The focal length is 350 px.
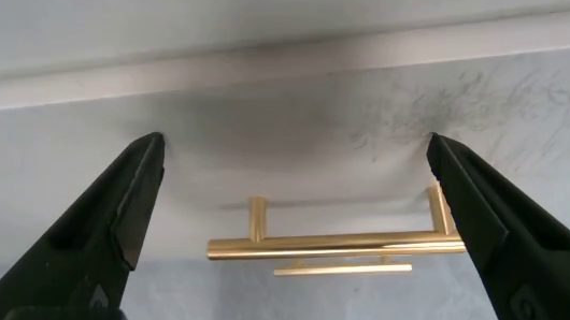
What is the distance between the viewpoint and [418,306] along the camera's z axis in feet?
1.837

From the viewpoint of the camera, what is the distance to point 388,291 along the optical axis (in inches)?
22.59

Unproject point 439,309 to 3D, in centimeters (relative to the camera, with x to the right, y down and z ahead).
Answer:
(24.0, 23.4, 55.3)

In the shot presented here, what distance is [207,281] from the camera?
0.638m

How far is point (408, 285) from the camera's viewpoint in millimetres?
570

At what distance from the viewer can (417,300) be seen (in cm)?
56.4

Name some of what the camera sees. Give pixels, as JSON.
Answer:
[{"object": "handle", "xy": [333, 245]}]

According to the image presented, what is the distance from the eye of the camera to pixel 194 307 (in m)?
0.625

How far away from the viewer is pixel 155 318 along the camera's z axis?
0.627 meters

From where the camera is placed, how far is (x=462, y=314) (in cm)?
54.6
